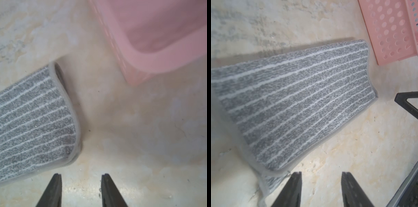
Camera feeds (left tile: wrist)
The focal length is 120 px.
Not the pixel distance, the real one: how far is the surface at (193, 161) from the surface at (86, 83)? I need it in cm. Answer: About 13.5 cm, straight-line.
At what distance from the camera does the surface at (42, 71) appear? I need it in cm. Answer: Roughly 14.6 cm.
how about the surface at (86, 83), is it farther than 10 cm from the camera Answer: yes
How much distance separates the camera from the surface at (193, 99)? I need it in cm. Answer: The surface at (193, 99) sits about 13.3 cm away.
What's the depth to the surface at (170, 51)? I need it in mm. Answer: Its depth is about 60 mm.
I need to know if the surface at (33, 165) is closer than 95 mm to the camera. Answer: no
